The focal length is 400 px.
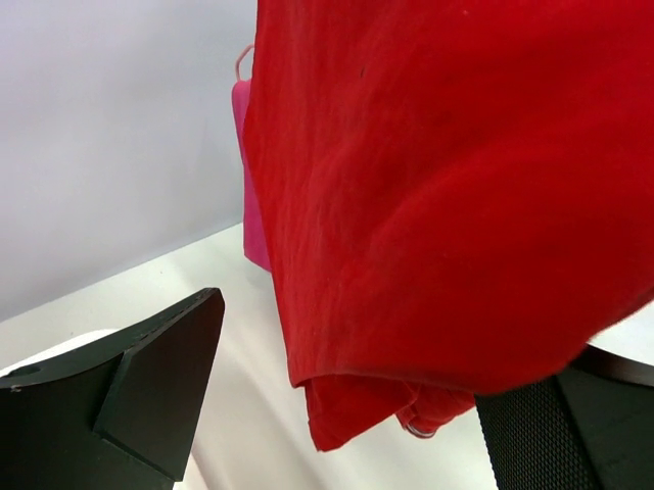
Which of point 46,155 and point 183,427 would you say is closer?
point 183,427

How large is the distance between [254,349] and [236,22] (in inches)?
18.65

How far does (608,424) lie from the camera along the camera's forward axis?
63 millimetres

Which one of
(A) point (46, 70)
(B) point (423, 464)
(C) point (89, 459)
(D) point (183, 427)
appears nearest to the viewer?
(C) point (89, 459)

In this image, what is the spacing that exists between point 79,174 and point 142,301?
19.9 centimetres

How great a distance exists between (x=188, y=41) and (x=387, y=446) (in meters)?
0.578

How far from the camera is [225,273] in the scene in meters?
0.615

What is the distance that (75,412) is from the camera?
0.069 m

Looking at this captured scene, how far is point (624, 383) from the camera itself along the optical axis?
0.205ft

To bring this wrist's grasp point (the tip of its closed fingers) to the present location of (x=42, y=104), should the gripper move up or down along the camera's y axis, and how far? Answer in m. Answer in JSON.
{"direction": "up", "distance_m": 0.196}

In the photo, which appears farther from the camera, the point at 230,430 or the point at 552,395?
the point at 230,430

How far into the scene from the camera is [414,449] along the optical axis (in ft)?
1.266

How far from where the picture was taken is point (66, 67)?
492 mm

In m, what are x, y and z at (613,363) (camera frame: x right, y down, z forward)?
(0.055, 0.023, 0.077)

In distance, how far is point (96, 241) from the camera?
0.605m

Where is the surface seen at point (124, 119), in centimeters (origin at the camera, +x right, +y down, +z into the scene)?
(-29.2, -17.7, 55.6)

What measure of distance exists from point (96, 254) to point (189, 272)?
0.478 ft

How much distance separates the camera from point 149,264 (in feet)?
2.104

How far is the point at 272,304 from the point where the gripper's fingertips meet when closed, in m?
0.419

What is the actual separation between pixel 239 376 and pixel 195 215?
0.328 metres

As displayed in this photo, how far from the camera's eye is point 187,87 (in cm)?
58.8

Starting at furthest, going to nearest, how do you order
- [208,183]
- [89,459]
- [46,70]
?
[208,183] → [46,70] → [89,459]

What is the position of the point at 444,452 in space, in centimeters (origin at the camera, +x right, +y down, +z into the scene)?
(10.8, 20.0, 38.1)

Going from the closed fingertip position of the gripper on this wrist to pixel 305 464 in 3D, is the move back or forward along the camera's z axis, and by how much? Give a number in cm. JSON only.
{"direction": "forward", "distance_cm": 23.1}

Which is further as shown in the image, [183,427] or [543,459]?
[183,427]

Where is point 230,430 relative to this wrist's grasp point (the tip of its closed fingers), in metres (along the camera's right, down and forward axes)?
(-0.107, 0.173, 0.263)

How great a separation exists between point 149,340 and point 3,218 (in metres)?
0.581
